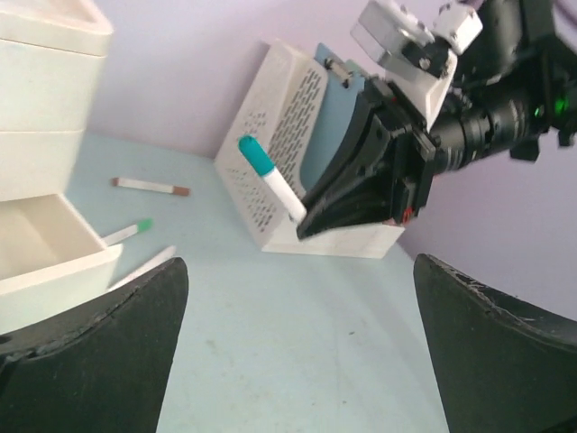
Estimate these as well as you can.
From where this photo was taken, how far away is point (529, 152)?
roughly 30.9 centimeters
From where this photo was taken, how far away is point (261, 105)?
roughly 71.5 centimeters
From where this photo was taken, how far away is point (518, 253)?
roughly 78.9 centimeters
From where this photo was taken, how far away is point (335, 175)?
roughly 29.8 centimeters
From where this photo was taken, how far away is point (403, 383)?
roughly 56.1 centimeters
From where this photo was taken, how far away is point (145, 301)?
roughly 11.2 centimeters
